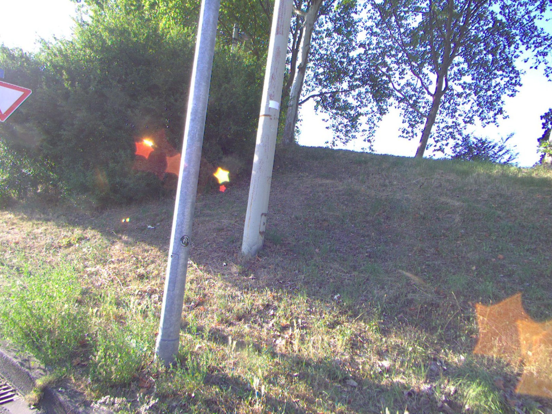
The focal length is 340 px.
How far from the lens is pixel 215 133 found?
394 inches

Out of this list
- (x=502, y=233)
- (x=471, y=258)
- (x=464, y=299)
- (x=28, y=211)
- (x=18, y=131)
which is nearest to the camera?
(x=464, y=299)

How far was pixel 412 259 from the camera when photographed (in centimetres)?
567

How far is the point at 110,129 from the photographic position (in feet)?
29.1

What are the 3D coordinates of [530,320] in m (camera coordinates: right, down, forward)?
(2.86, 1.23, 3.83)

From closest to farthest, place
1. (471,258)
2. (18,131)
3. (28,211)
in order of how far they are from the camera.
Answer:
(471,258)
(18,131)
(28,211)

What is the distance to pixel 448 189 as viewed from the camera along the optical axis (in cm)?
904

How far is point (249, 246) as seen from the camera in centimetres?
561

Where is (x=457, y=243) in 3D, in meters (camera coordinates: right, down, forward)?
(3.30, 0.64, 6.20)

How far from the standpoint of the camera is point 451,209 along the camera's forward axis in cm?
762

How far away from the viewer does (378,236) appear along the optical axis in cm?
654

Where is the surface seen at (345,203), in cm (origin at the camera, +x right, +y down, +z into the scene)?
(168, -7, 829)

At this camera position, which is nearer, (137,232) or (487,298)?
(487,298)

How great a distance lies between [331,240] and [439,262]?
1814 mm

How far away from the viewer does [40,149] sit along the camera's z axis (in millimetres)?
8288

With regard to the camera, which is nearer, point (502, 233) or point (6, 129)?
point (502, 233)

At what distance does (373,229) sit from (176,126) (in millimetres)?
6099

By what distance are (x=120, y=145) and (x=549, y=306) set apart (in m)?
9.20

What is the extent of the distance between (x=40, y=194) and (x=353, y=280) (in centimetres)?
942

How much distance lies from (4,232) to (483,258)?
9.67 metres

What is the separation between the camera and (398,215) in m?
7.40

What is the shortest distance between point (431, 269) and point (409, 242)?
1.03 meters

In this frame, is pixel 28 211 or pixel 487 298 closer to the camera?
pixel 487 298
